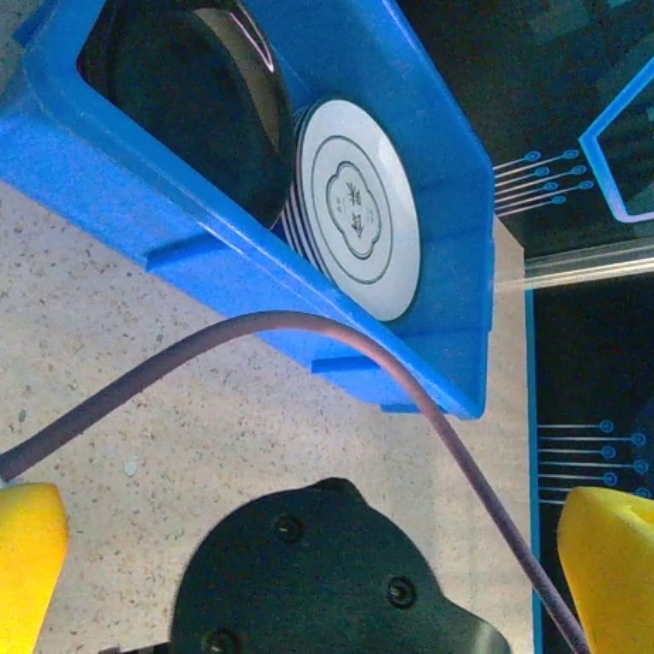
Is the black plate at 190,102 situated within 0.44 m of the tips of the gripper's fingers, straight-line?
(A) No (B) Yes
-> (B) Yes
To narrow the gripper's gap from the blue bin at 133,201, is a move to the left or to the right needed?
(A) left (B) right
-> (A) left
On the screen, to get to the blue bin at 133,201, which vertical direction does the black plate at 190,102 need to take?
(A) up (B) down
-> (B) down
